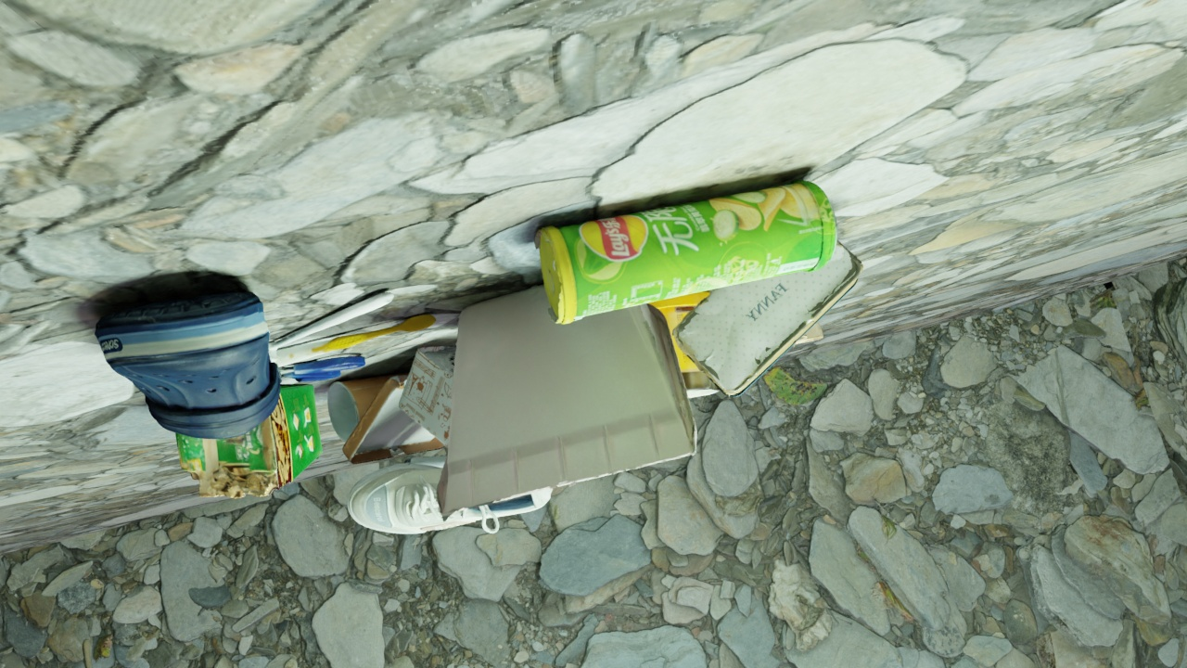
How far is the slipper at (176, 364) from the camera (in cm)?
62.3
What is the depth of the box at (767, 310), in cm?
77.6
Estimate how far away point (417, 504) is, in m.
0.938
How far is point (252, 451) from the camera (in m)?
0.834
